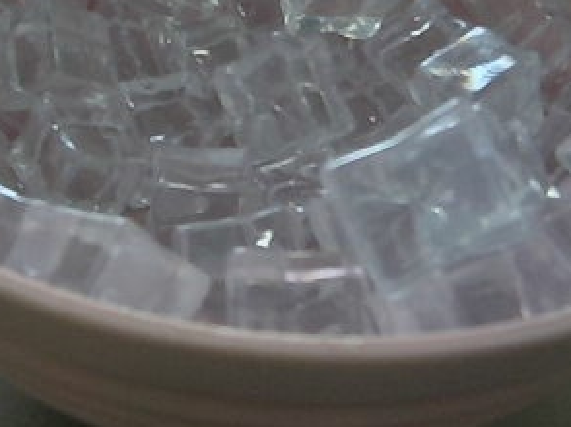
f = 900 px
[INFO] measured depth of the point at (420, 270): 0.153 m
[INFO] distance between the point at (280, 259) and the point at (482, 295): 0.034 m
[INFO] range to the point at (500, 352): 0.119 m
